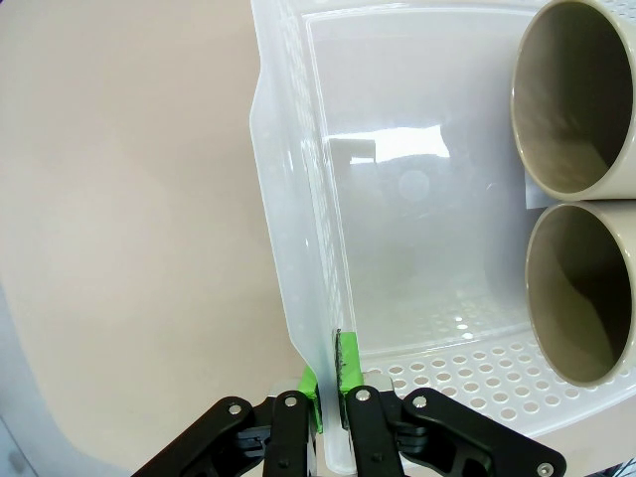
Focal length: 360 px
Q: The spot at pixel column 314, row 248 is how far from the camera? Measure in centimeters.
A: I'd say 11.6cm.
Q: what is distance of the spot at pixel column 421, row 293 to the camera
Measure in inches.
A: It's 8.4in away.
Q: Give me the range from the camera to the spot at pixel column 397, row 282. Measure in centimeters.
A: Somewhere near 21.4cm.
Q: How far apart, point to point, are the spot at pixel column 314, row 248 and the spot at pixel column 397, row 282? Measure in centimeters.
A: Best guess: 11.2cm.
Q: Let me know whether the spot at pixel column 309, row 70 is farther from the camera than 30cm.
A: nope
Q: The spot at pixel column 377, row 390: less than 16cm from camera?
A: yep
